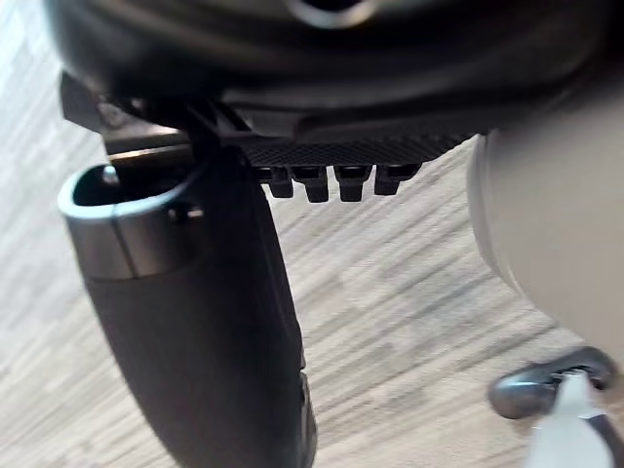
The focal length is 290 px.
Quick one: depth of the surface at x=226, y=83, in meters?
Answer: 0.046 m
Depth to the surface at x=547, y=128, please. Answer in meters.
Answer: 0.078 m
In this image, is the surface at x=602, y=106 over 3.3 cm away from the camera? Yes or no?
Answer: Yes
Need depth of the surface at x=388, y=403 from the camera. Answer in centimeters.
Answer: 56.2 cm
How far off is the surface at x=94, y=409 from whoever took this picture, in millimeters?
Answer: 870 mm
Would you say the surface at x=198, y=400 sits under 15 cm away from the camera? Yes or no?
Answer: Yes
